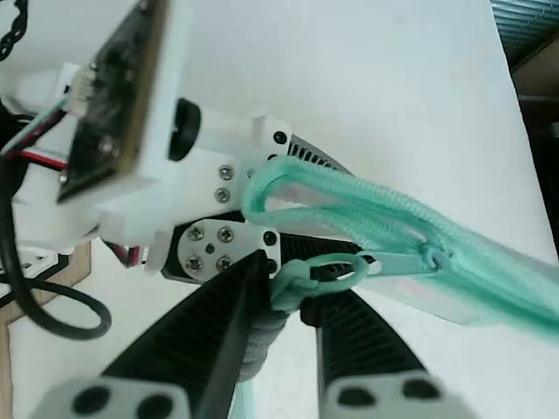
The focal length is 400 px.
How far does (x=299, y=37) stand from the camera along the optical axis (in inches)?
15.13

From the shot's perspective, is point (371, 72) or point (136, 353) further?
point (371, 72)

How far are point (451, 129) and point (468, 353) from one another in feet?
0.78

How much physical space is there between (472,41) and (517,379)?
385 millimetres

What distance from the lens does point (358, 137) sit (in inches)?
15.48

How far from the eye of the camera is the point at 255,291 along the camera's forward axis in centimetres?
12.2

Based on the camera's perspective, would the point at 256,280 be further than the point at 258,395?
No

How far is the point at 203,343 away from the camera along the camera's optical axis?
0.09 metres

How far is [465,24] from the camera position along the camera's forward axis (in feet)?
1.55

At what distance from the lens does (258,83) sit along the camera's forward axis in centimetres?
36.1

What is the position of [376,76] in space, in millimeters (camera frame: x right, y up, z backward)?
(106, 132, -412)

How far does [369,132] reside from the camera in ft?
1.31

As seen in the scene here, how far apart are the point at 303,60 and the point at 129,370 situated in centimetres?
35.0

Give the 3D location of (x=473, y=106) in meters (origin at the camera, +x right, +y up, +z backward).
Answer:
(0.228, 0.112, -0.457)

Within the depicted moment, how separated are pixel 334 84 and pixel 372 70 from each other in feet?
0.16

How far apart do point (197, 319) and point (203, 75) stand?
0.28m

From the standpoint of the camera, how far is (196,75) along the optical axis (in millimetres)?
343

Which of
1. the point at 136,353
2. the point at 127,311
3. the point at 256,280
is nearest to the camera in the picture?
the point at 136,353

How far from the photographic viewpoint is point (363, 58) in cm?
40.9

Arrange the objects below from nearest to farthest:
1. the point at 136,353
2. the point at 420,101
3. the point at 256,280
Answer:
1. the point at 136,353
2. the point at 256,280
3. the point at 420,101

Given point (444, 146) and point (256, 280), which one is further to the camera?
point (444, 146)

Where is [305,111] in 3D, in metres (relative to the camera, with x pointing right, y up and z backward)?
(0.029, 0.087, -0.376)

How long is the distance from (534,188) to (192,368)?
0.51 m
